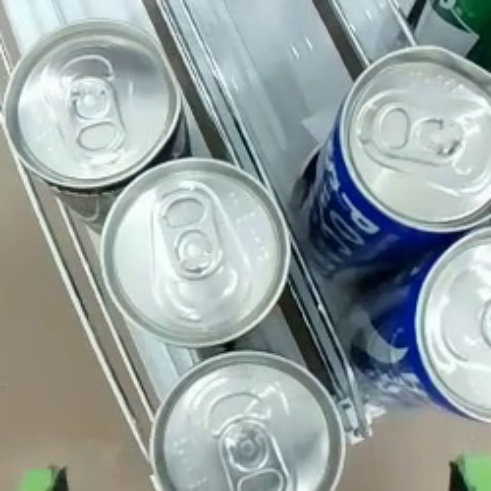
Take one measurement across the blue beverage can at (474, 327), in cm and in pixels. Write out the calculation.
Physical size ~ 4.9 cm
Edge pixels: (466, 416), (485, 229)
Size in pixels = sqrt((485 - 466)**2 + (416 - 229)**2) = 188 px
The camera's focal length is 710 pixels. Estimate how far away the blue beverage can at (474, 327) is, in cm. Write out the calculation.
Depth = focal length * physical size / size in pixels = 710 * 4.9 / 188 = 18.5 cm
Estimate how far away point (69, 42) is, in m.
0.199
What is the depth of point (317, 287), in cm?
30.5
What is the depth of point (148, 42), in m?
0.201
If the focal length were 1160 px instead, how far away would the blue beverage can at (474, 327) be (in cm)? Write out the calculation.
Depth = focal length * physical size / size in pixels = 1160 * 4.9 / 188 = 30.2 cm
